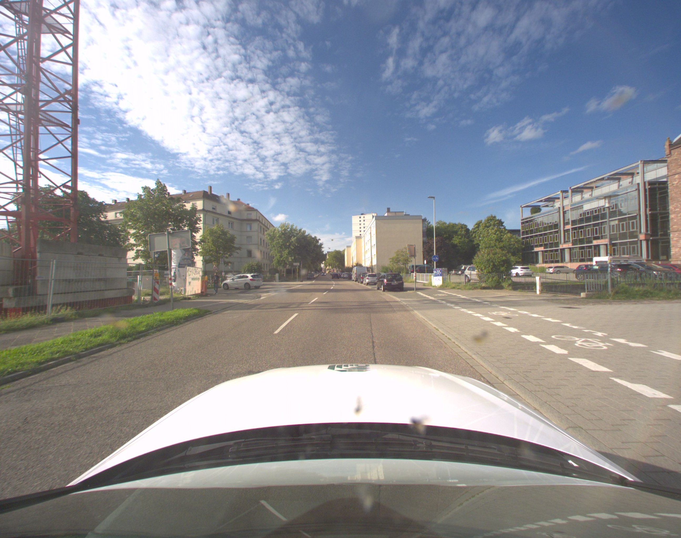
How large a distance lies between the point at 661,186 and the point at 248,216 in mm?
73105

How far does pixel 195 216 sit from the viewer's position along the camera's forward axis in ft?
74.3

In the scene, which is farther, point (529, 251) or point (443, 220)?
point (443, 220)

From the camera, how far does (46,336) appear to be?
6511 millimetres

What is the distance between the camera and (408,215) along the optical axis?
220 feet

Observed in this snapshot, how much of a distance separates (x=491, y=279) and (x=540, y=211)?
189 ft

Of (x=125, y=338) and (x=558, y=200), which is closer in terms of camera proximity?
(x=125, y=338)

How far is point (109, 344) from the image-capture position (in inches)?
229

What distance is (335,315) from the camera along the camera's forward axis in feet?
28.4

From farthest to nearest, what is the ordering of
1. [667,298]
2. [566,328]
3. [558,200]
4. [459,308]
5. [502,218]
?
1. [502,218]
2. [558,200]
3. [667,298]
4. [459,308]
5. [566,328]

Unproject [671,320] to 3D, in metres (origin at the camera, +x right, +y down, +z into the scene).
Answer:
(8.44, 1.36, 6.59)

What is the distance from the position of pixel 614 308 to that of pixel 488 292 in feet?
22.4

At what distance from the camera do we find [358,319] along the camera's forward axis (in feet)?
25.9

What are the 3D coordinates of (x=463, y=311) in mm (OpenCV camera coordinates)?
(4101, 1521, 8811)

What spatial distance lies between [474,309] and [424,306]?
6.23 feet

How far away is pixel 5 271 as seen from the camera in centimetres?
947

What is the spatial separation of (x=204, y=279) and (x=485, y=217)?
70532 mm

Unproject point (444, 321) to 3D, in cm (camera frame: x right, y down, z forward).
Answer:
(273, 148, 702)

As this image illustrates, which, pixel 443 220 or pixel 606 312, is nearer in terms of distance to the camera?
pixel 606 312

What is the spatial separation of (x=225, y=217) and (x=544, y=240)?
7006 cm

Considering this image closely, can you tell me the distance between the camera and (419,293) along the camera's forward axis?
1693cm

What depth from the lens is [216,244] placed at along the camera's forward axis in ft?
108

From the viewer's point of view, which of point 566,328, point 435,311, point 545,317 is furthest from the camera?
point 435,311
